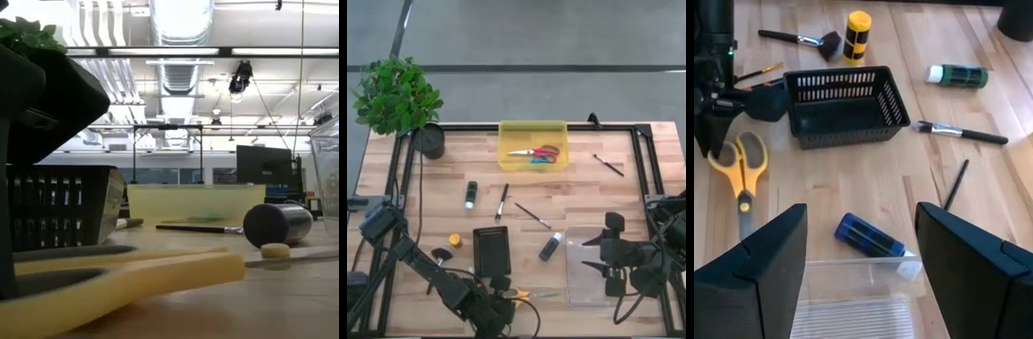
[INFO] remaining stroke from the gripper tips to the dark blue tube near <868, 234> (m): 0.198
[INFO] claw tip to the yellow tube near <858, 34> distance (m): 0.388
